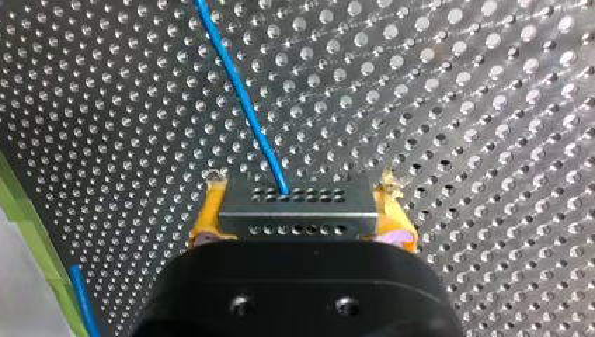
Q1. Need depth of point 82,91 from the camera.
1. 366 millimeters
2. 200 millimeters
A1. 1.

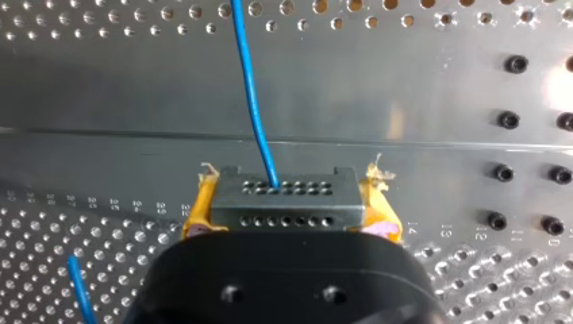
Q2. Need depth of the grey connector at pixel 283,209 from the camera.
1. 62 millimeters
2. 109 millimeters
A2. 2.

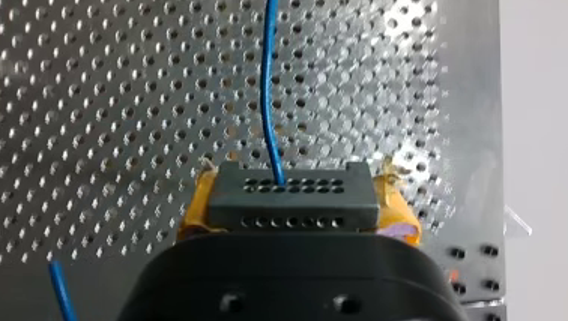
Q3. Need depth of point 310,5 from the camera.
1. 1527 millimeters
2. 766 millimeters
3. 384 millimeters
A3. 3.

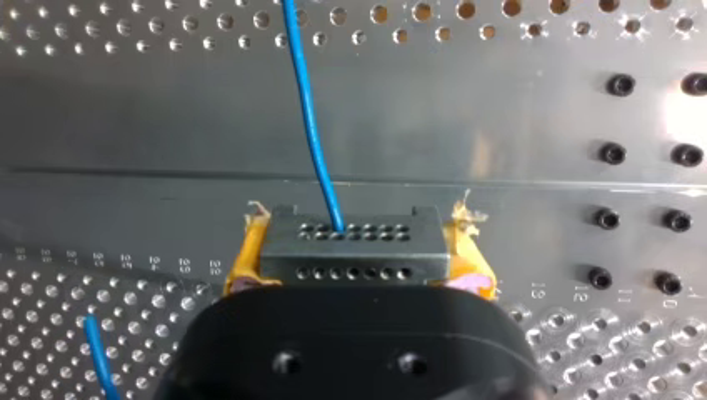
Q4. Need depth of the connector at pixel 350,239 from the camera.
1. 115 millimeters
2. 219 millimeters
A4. 1.

